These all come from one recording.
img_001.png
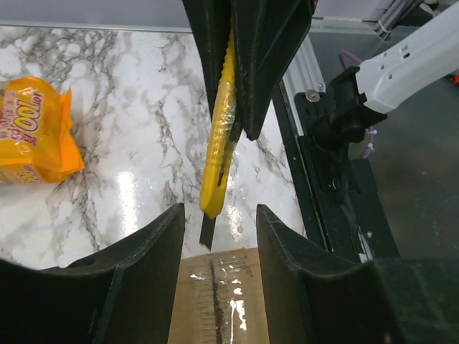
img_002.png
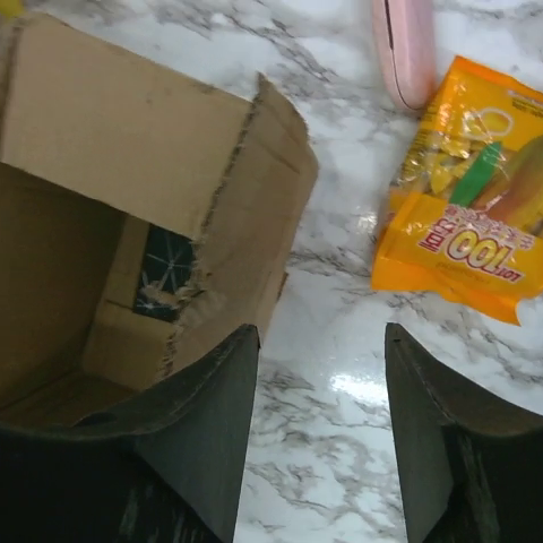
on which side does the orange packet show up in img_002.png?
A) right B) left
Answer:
A
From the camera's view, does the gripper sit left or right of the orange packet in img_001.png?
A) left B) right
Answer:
B
